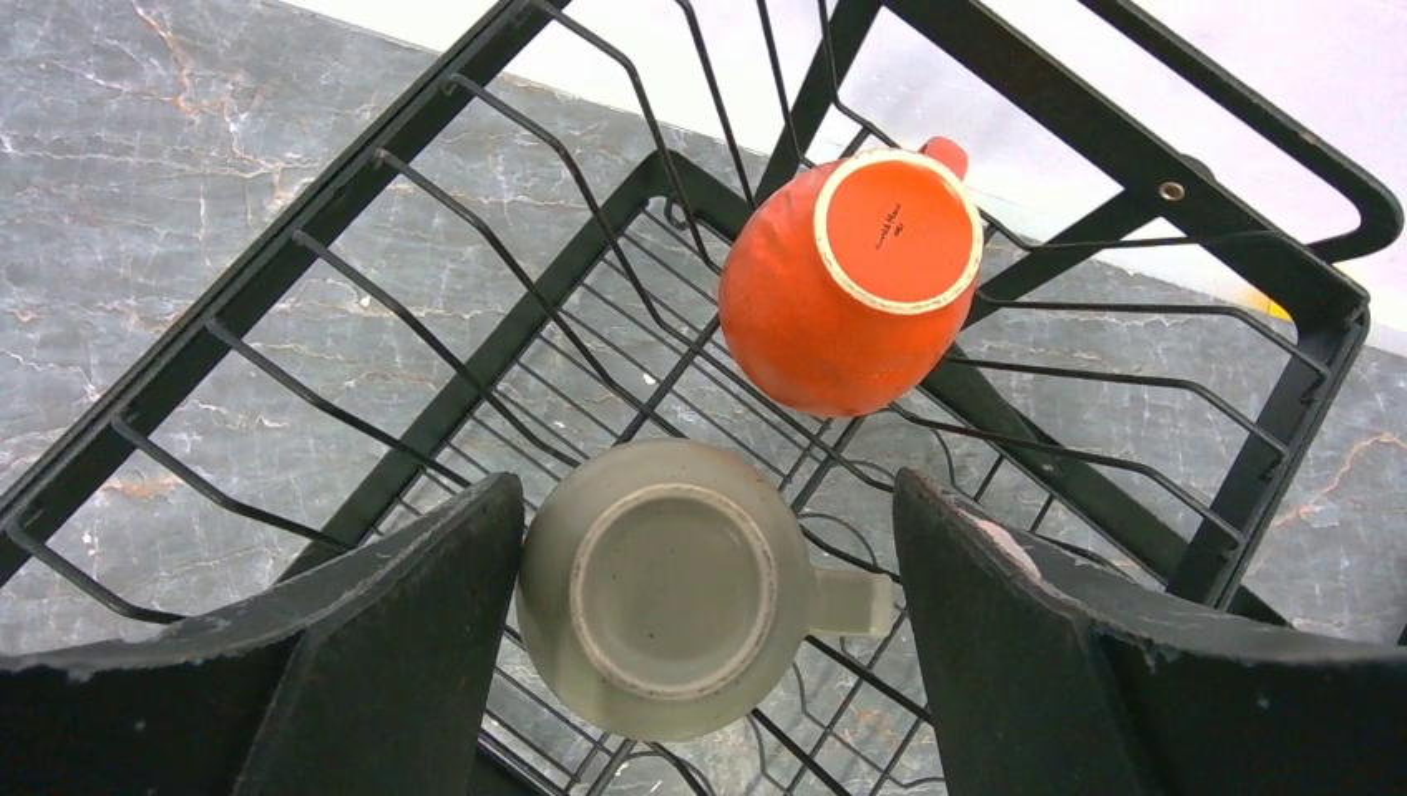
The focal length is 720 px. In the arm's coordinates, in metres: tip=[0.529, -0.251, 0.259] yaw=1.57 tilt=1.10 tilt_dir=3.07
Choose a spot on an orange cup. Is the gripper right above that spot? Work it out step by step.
Orange cup: pixel (847, 282)
Spot straight below the gripper: (705, 490)
Error right in the image ≈ 0.029 m
Error up in the image ≈ 0.042 m
Image right, in the arm's axes = (cos(yaw), sin(yaw)) = (cos(1.57), sin(1.57)) = (0.001, 1.000)
Image up, in the arm's axes = (-sin(yaw), cos(yaw)) = (-1.000, 0.001)
Move = error right × image right + error up × image up = 0.029 × (0.001, 1.000) + 0.042 × (-1.000, 0.001) = (-0.042, 0.029) m
Target = tip + move = (0.529, -0.251) + (-0.042, 0.029) = (0.487, -0.222) m
Length of the move = √((-0.042)² + 0.029²) = 0.051 m
Lined up (within 0.02 m)? 0.051 ≥ 0.02, so no
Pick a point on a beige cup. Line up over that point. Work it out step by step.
Beige cup: pixel (676, 596)
Spot straight below the gripper: (705, 490)
Error right in the image ≈ -0.006 m
Error up in the image ≈ -0.021 m
Image right, in the arm's axes = (cos(yaw), sin(yaw)) = (cos(1.57), sin(1.57)) = (0.001, 1.000)
Image up, in the arm's axes = (-sin(yaw), cos(yaw)) = (-1.000, 0.001)
Move = error right × image right + error up × image up = -0.006 × (0.001, 1.000) + (-0.021) × (-1.000, 0.001) = (0.021, -0.006) m
Target = tip + move = (0.529, -0.251) + (0.021, -0.006) = (0.550, -0.257) m
Length of the move = √(0.021² + (-0.006)²) = 0.022 m
Lined up already (within 0.02 m)? 0.022 ≥ 0.02, so no
